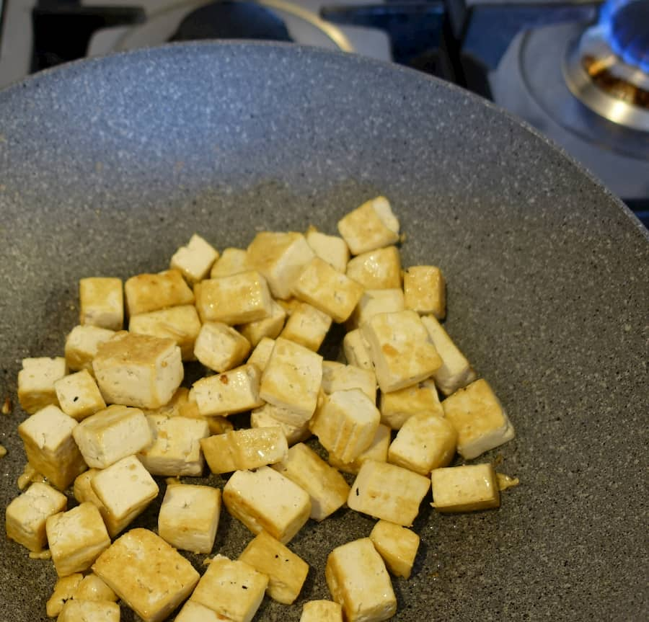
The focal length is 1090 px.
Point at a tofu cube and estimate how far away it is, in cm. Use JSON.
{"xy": [138, 370], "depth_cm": 30.1}
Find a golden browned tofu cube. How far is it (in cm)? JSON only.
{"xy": [276, 567], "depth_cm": 29.0}
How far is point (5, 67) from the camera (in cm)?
38.0
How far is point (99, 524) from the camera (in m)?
0.288
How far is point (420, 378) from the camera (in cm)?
31.1
